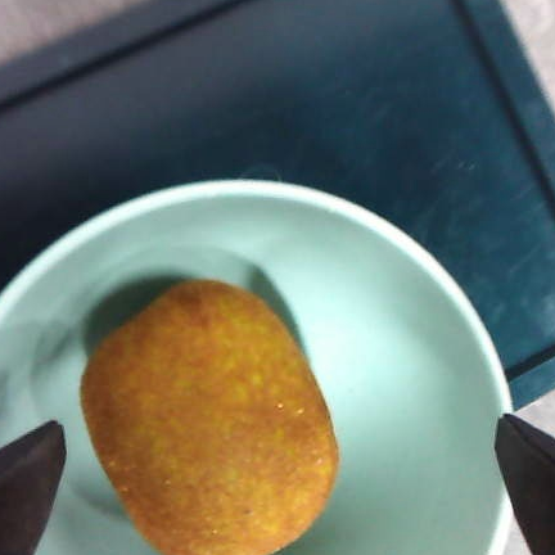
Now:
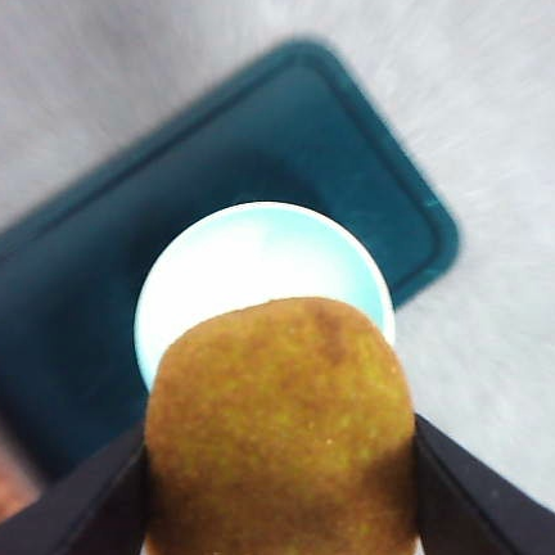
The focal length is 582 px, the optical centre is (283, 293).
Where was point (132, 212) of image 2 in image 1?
[44, 165]
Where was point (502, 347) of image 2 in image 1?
out of view
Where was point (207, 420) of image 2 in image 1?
moved
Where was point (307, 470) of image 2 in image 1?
moved
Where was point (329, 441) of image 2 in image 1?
moved
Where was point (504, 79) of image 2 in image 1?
out of view
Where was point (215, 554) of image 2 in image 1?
moved
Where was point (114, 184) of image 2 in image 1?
[16, 104]
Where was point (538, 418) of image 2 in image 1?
out of view
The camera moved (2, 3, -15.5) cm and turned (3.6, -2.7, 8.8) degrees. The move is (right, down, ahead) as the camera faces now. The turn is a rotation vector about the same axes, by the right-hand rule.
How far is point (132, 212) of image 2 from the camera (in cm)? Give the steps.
Match in image 1: (44, 165)
Lens distortion: small
Corrected for the turn = (44, 165) rotated by (-3.6, 2.7, -8.8) degrees = (64, 239)
Parallax in x = 64 - 132 = -68 px
Pixels from centre = 64 - 283 = -219 px
Depth = (focal length · move right - pixels from centre · move ahead) / parallax = (582 · 2 - (-219) · (-15.5)) / (-68) = (1164 - 3394.5) / (-68) = -2230.5 / (-68) = 32.8 cm
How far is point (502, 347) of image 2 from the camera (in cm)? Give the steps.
Match in image 1: out of view, so can't triangulate
Depth by eye ≈ 34.8 cm
